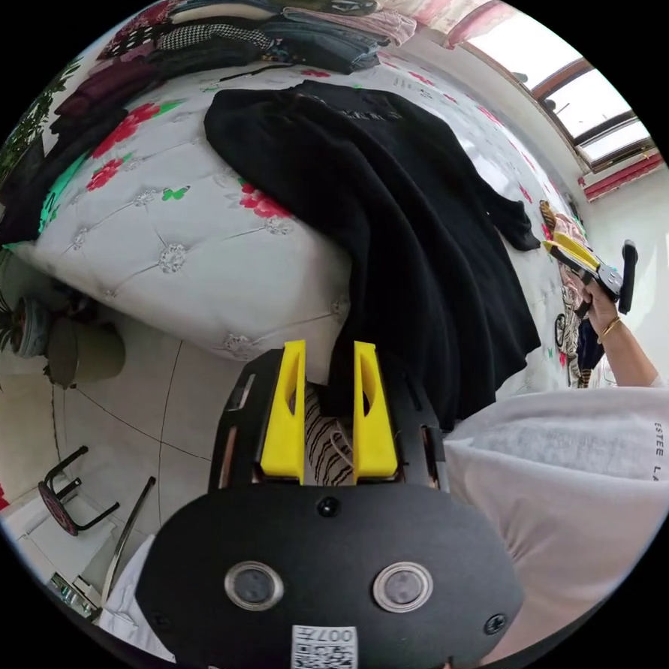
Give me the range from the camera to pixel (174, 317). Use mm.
Approximately 173 millimeters.
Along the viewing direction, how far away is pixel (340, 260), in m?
Approximately 0.214 meters.
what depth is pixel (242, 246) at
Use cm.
Approximately 18.9 centimeters.
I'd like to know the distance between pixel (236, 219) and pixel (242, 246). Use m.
Approximately 0.037 meters.
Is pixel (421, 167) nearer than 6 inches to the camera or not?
No.
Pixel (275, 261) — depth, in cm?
Approximately 19.7 centimeters.
